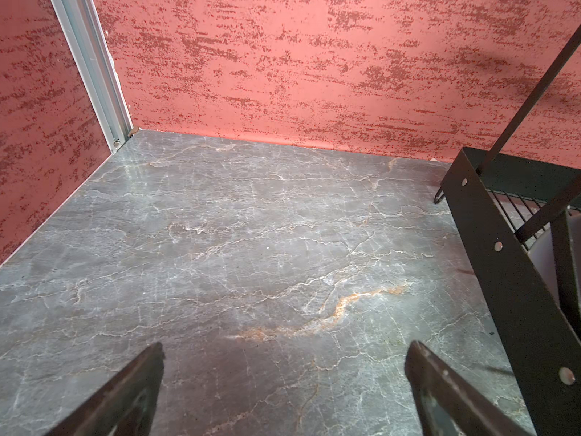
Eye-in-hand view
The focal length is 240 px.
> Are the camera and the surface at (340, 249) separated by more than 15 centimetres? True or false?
true
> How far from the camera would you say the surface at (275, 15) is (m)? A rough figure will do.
0.33 metres
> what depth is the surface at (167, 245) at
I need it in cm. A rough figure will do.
25 centimetres
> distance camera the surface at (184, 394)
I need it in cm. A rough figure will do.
16 centimetres
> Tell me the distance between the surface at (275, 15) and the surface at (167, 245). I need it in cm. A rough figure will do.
31 centimetres
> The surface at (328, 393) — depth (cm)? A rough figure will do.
17 centimetres
